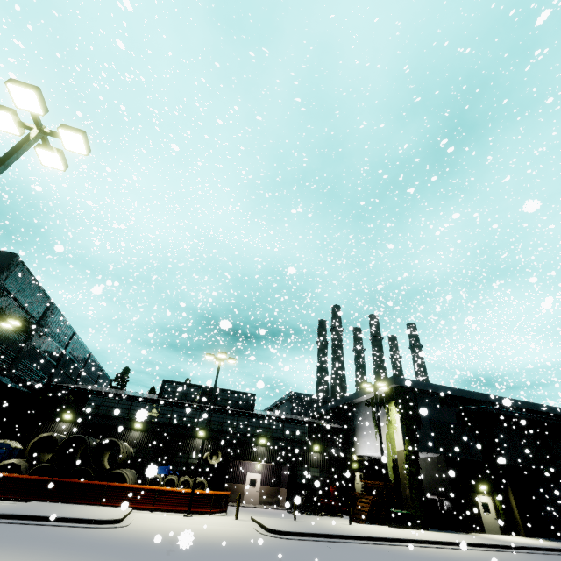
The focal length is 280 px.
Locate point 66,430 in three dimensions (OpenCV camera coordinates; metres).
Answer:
(-18.90, 13.26, 24.73)

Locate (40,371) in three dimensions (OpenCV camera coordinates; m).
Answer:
(-25.45, 9.63, 29.78)

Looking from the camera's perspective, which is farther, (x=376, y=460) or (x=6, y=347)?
(x=376, y=460)

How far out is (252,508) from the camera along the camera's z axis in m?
24.6

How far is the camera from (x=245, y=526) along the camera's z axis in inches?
636

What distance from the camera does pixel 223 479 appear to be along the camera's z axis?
85.8 feet

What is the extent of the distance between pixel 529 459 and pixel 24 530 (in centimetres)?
3752

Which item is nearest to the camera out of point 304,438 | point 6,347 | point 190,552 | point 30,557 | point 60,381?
point 30,557

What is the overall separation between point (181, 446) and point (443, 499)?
2330 centimetres

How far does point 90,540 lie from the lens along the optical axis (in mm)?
10438

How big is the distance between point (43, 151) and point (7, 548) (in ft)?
40.3

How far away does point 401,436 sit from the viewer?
77.0 ft

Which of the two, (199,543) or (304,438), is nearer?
(199,543)

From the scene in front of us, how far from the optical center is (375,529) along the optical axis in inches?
729

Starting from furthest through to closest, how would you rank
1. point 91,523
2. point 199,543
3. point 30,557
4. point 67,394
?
point 67,394
point 91,523
point 199,543
point 30,557

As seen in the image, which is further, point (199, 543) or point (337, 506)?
point (337, 506)

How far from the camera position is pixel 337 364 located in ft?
107

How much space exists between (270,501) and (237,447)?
638 cm

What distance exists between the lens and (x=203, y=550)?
10.7 m

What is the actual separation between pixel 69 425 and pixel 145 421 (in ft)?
20.4

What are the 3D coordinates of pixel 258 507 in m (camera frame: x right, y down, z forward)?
(-2.02, 20.56, 25.36)

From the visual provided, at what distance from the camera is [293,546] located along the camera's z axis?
1269 centimetres

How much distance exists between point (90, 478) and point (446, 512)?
97.1 feet
